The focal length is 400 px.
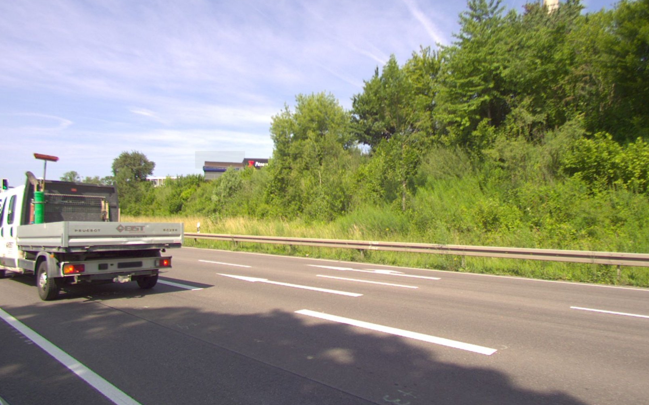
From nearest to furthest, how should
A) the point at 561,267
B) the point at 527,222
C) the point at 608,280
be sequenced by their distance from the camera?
the point at 608,280, the point at 561,267, the point at 527,222

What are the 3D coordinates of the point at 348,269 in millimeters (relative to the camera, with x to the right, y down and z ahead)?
(769, 2077, 12675)

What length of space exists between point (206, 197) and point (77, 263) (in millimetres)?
48350

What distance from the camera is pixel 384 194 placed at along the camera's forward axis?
2648 centimetres

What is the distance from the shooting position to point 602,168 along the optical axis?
1756 centimetres

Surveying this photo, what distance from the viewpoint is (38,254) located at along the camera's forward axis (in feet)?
27.3

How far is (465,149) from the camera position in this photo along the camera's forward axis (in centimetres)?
2584

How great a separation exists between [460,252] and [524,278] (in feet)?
7.17

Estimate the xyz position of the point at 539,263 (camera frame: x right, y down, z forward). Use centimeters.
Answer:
(733, 203, 1370)

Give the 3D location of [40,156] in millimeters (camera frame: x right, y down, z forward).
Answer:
(-5952, -952, 8435)

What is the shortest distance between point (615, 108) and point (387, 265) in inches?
677

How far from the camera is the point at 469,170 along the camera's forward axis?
2380 cm

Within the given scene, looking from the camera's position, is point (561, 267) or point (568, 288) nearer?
point (568, 288)

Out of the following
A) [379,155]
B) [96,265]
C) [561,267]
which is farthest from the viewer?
[379,155]

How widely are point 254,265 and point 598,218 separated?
12629 mm

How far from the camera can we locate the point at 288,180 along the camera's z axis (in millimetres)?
37188

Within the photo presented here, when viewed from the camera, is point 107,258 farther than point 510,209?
No

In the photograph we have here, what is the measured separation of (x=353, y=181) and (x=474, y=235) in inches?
590

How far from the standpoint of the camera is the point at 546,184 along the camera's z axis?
1974 centimetres

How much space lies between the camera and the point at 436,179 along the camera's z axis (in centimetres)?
2659

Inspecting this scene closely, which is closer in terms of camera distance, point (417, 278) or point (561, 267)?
point (417, 278)

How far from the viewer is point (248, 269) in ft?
41.7

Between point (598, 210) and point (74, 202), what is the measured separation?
1697 centimetres
